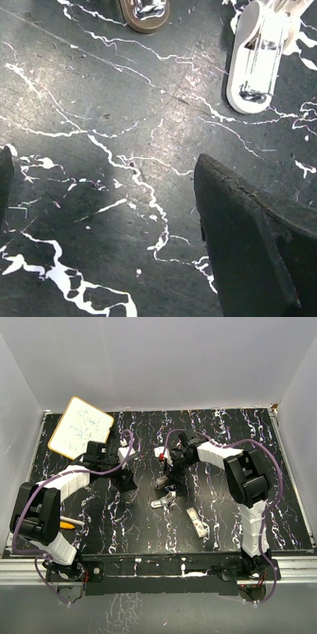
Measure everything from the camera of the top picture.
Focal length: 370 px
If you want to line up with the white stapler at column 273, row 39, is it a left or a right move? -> right
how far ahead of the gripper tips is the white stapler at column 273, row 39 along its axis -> roughly 3.7 in
